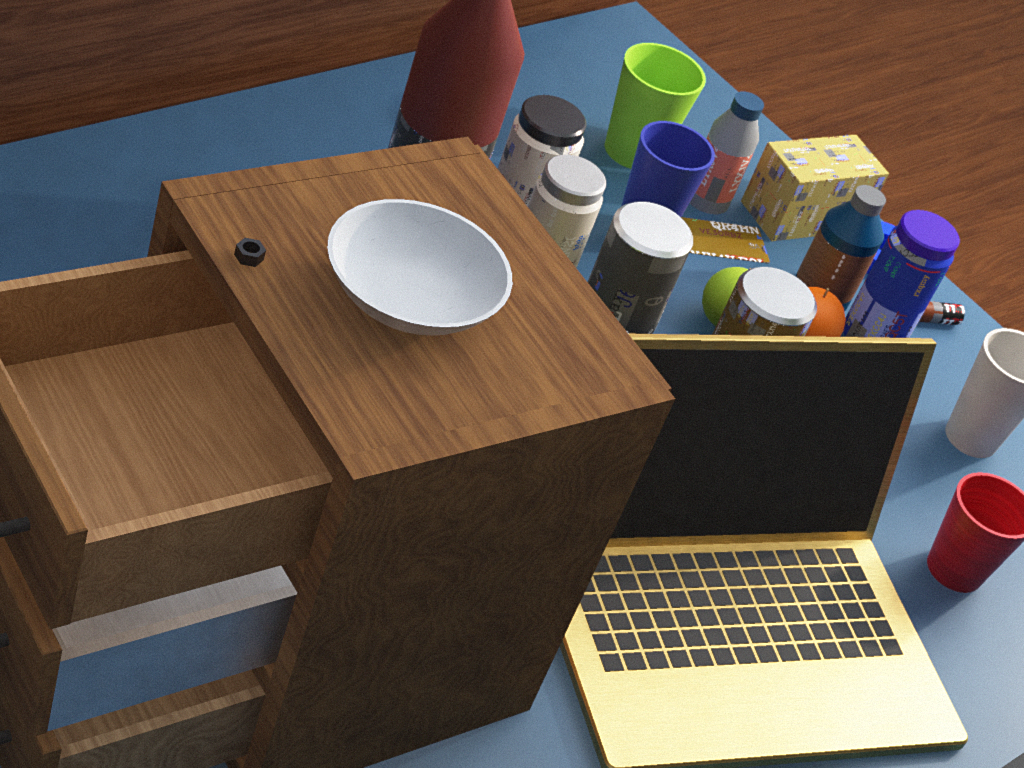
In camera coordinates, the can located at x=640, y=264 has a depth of 1.67 m.
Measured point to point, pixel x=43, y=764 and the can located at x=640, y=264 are 0.73 m apart.
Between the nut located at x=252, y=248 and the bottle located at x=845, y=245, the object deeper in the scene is the bottle.
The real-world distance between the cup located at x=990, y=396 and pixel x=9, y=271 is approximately 0.86 m.
